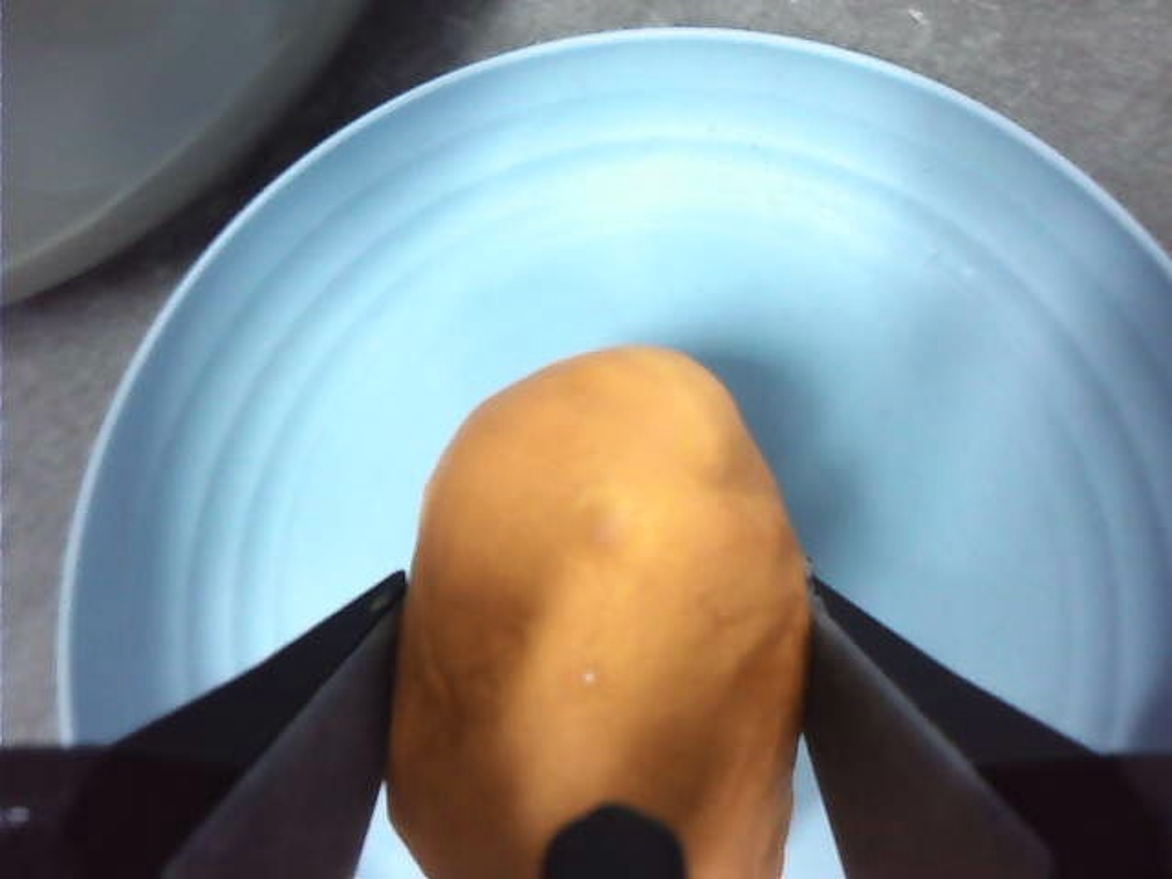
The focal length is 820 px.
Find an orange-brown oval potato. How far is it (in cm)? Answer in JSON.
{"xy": [608, 614], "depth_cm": 9.1}
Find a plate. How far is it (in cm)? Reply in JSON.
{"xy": [929, 315], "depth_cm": 15.5}
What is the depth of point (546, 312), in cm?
16.4
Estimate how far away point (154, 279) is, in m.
0.18
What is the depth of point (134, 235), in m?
0.16
